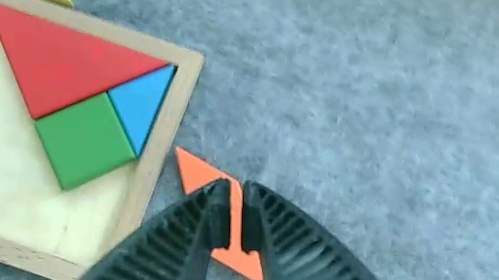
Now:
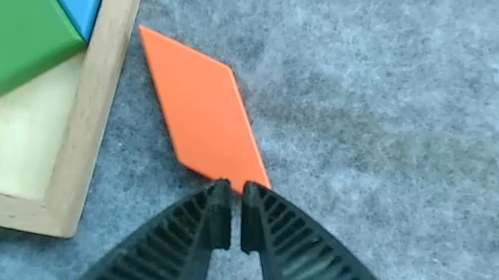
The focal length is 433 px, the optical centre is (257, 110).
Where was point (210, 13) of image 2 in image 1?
[226, 138]
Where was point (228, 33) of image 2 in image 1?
[238, 153]
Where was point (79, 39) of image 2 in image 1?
[134, 156]
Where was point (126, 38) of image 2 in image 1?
[166, 154]
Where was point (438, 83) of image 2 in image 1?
[385, 199]
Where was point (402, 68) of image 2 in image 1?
[360, 186]
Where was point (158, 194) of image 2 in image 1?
hidden
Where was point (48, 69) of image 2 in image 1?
[110, 174]
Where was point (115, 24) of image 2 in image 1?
[159, 145]
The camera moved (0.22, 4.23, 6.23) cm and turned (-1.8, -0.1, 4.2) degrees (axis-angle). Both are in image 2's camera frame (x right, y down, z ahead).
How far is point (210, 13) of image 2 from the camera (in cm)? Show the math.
Same point in image 1: (226, 138)
Lens distortion: small
Without the rotation = (226, 138) rotated by (1.8, 0.1, -4.2) degrees = (228, 127)
Parallax in y = 127 − 13 = 114 px
Pixels from centre = 127 − 110 = 17 px
Depth = (focal length × move down − pixels from centre × move ahead) / parallax = (433 × 4.23 − 17 × 6.23) / 114 = (1831.59 − 105.91) / 114 = 1725.68 / 114 = 15.1 cm
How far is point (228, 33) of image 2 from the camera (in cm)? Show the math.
Same point in image 1: (238, 153)
Lens distortion: small
Without the rotation = (238, 153) rotated by (1.8, 0.1, -4.2) degrees = (242, 141)
Parallax in y = 141 − 33 = 108 px
Pixels from centre = 141 − 110 = 31 px
Depth = (focal length × move down − pixels from centre × move ahead) / parallax = (433 × 4.23 − 31 × 6.23) / 108 = (1831.59 − 193.13) / 108 = 1638.46 / 108 = 15.2 cm
